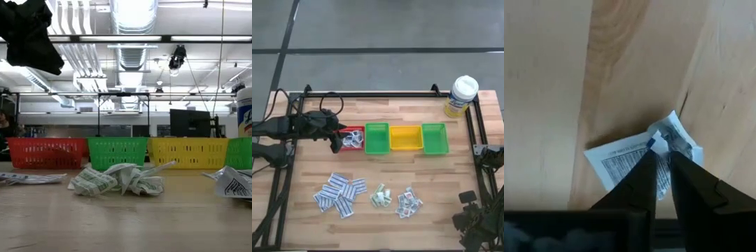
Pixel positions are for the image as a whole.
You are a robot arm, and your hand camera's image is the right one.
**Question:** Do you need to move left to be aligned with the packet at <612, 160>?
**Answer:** Yes.

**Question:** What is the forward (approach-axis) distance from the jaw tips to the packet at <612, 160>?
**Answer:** Around 0.8 centimetres forward.

